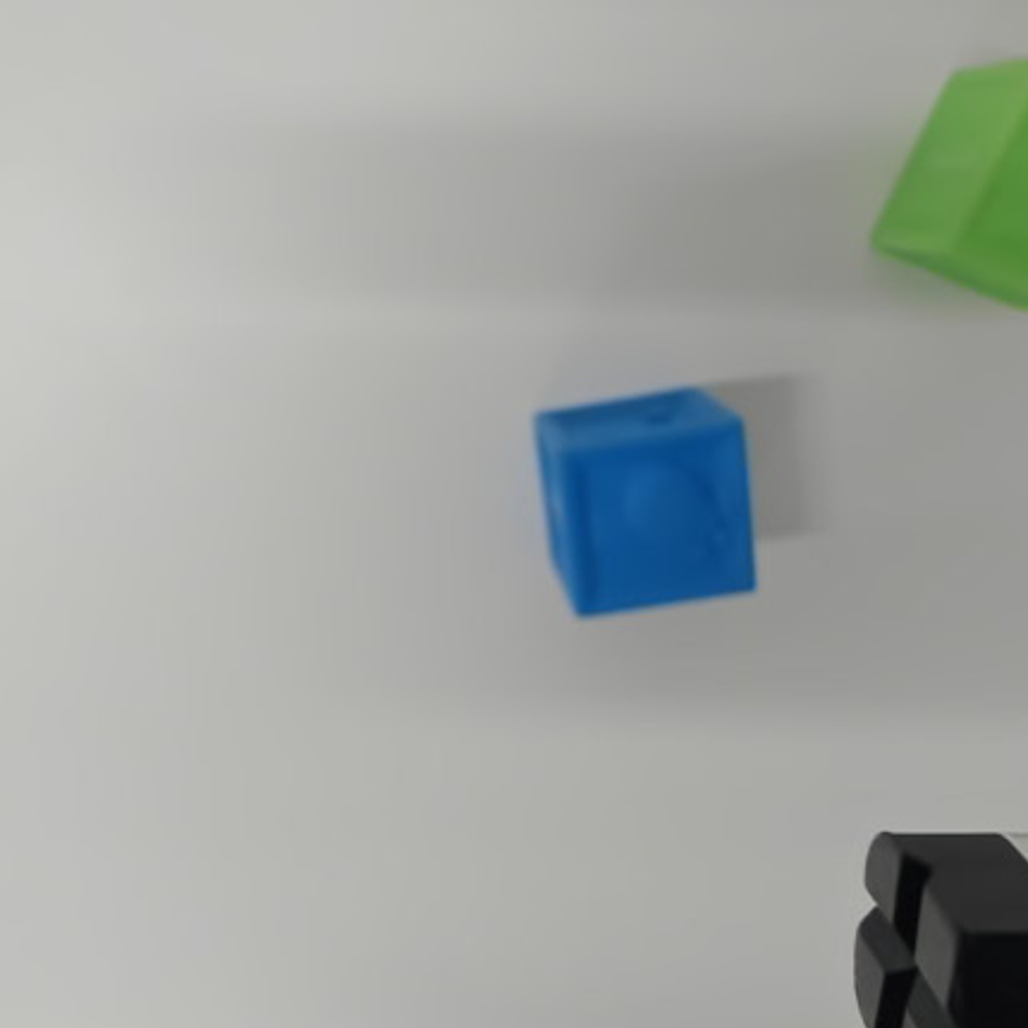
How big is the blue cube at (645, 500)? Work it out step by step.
True span ≈ 5.9 cm
Edges: (548, 515), (747, 485)
Span in the image = √((747 − 548)² + (515 − 485)²) = 201 px
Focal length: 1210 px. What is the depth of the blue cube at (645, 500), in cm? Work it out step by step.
Distance from the camera = focal length × true span / span in the image = 1210 × 5.9 / 201 = 35.5 cm
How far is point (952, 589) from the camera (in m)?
0.417
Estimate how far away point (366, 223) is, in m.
0.378
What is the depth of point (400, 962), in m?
0.452
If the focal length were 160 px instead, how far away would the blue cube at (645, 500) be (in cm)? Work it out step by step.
Distance from the camera = focal length × true span / span in the image = 160 × 5.9 / 201 = 4.7 cm
